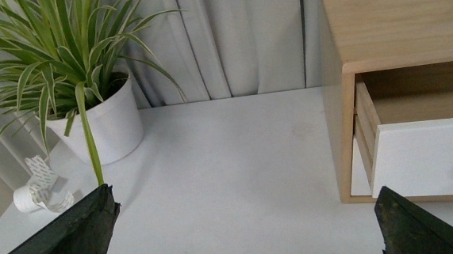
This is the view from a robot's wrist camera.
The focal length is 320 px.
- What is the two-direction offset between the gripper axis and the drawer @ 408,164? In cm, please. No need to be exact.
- 15 centimetres right, 8 centimetres down
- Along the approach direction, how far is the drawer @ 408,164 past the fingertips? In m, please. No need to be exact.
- 0.13 metres
